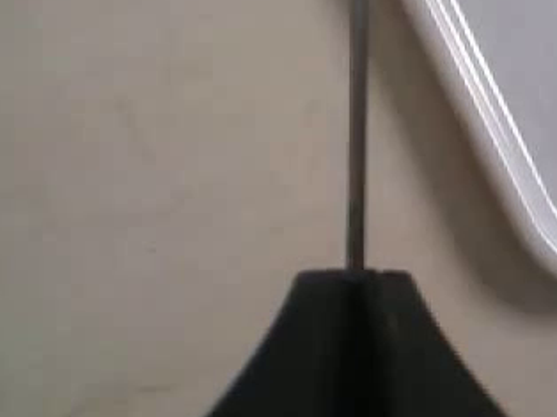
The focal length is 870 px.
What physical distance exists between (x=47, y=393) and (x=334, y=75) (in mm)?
101

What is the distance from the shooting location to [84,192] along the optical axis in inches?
8.18

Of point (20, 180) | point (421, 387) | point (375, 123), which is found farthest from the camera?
point (375, 123)

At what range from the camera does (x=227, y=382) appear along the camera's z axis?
21.3 centimetres

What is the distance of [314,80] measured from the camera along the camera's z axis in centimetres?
22.6

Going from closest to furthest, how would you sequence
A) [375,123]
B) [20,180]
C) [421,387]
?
[421,387] → [20,180] → [375,123]

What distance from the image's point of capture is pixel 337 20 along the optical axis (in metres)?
0.229

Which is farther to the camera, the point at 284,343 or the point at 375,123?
the point at 375,123

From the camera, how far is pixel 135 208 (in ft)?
0.691

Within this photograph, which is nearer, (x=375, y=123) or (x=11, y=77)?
(x=11, y=77)

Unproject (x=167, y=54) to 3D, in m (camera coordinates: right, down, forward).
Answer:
(-0.027, -0.038, 0.216)

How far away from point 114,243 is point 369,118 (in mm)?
72

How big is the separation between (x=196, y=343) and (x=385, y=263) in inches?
2.04

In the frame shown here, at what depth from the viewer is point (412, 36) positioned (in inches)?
9.25

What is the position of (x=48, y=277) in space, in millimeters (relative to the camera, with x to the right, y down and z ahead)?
(-51, 15, 204)

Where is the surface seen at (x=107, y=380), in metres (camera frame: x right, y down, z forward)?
(-0.038, 0.038, 0.206)

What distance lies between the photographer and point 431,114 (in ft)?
0.769

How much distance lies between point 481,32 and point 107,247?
0.383ft

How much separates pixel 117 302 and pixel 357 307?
0.368 ft

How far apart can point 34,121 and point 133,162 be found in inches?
0.95

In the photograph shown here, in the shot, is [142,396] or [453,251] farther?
[453,251]

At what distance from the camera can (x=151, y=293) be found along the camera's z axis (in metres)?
0.210

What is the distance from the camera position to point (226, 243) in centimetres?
21.6
